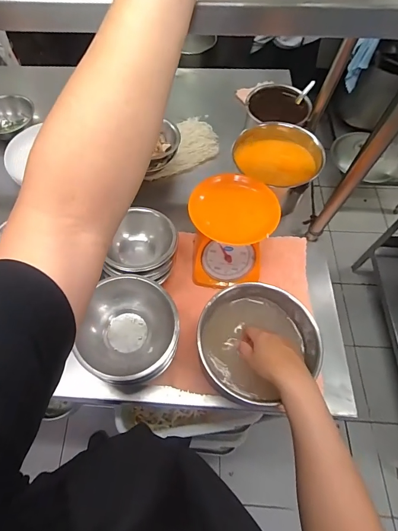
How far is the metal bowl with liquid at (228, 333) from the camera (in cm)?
58.7
